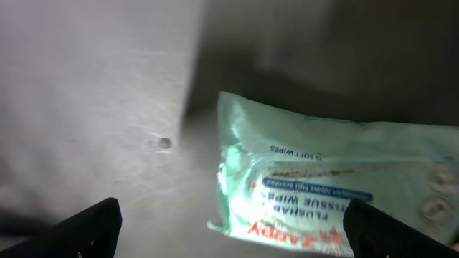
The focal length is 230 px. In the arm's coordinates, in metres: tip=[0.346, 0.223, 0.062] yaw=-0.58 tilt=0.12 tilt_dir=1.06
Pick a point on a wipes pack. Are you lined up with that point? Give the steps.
Wipes pack: pixel (337, 187)
Where the gripper would land: (229, 195)
Offset right in the picture ≈ 0.046 m
Offset up in the picture ≈ 0.008 m
Picture right, in the arm's axes = (cos(yaw), sin(yaw)) = (cos(-0.58), sin(-0.58)) = (0.836, -0.548)
Picture up, in the arm's axes = (-sin(yaw), cos(yaw)) = (0.548, 0.836)
Move = offset right × picture right + offset up × picture up = 0.046 × (0.836, -0.548) + 0.008 × (0.548, 0.836) = (0.043, -0.019) m
New position = tip + move = (0.346, 0.223) + (0.043, -0.019) = (0.389, 0.204) m
Length of the move = √(0.043² + (-0.019)²) = 0.047 m
Lined up (within 0.02 m)? 0.047 ≥ 0.02, so no
